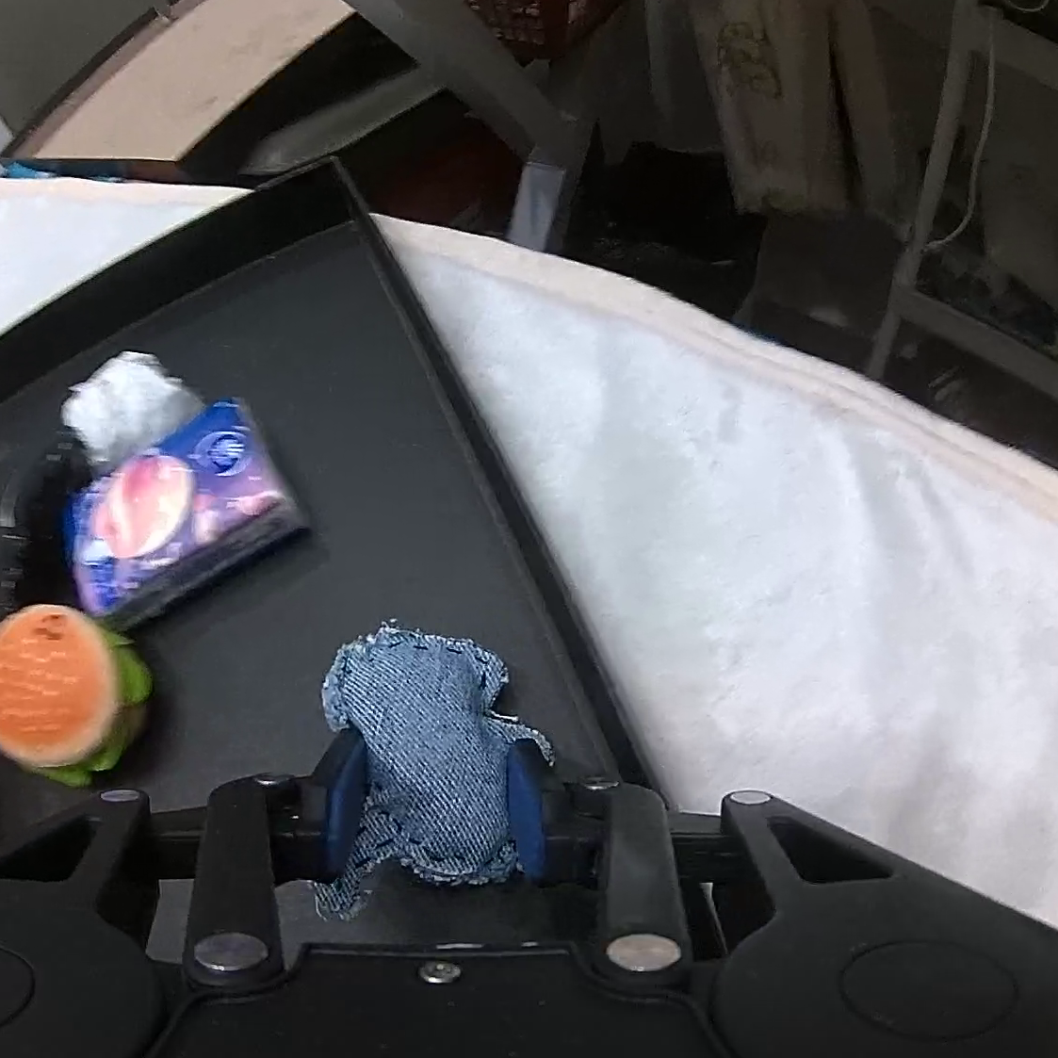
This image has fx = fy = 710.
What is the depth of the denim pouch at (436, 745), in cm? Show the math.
True size ≈ 5.4 cm
Opposite edges: (432, 884), (440, 636)
Apparent size = √((440 − 432)² + (884 − 636)²) = 248 px
Distance = focal length × true size / apparent size = 710 × 5.4 / 248 = 15.5 cm
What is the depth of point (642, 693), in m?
0.160
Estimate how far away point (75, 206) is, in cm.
35.7
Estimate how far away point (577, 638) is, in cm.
14.9
